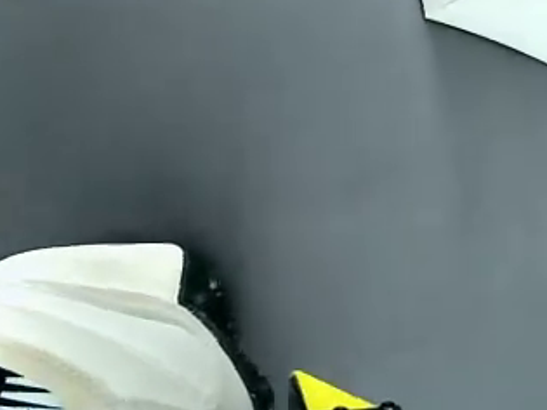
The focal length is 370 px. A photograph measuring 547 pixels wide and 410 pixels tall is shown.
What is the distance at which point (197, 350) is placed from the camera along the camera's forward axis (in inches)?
3.30

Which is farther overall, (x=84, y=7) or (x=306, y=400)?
(x=84, y=7)

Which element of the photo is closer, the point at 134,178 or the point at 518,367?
the point at 134,178

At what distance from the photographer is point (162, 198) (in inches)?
5.48

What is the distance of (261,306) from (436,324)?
0.096 m

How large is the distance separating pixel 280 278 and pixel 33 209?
10.8cm

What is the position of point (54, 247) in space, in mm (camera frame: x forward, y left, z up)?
(128, 88, -16)

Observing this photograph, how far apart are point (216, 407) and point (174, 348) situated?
17 mm

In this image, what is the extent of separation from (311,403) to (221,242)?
77 mm

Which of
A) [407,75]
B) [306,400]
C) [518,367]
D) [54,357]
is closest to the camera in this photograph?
[54,357]

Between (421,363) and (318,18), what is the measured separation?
0.181 metres

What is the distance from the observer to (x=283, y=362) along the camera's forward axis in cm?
15.0

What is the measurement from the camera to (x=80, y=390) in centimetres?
6.1

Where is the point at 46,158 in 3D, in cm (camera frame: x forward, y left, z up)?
(12.8, 9.2, 2.1)

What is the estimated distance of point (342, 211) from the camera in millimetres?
158

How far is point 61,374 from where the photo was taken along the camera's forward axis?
2.45 inches

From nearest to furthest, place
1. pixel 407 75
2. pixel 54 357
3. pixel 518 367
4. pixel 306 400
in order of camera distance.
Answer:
pixel 54 357
pixel 306 400
pixel 407 75
pixel 518 367

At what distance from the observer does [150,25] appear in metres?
0.139

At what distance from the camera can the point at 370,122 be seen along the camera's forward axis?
16.3 cm

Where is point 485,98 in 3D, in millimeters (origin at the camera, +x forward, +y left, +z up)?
(183, -125, 65)

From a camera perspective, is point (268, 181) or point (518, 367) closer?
point (268, 181)

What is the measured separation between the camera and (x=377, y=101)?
16.4 centimetres
